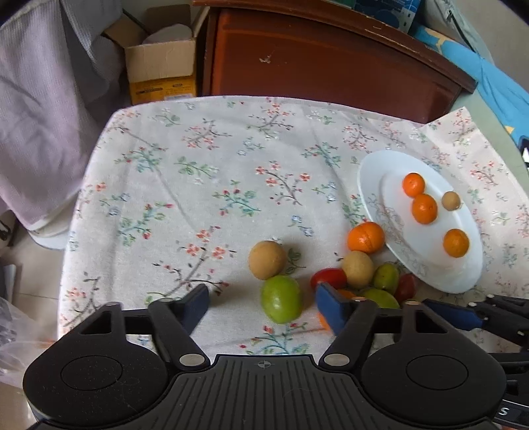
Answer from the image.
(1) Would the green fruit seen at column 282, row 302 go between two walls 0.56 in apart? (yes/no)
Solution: no
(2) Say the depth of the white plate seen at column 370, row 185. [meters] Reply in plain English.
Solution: The white plate seen at column 370, row 185 sits 0.25 m from the camera.
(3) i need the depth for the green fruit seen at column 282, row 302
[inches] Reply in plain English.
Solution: The range from the camera to the green fruit seen at column 282, row 302 is 6 in.
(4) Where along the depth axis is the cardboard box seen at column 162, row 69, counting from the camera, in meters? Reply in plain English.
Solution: The cardboard box seen at column 162, row 69 lies at roughly 0.34 m from the camera.
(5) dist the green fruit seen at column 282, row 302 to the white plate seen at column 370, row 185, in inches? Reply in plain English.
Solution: The green fruit seen at column 282, row 302 and the white plate seen at column 370, row 185 are 7 in apart.
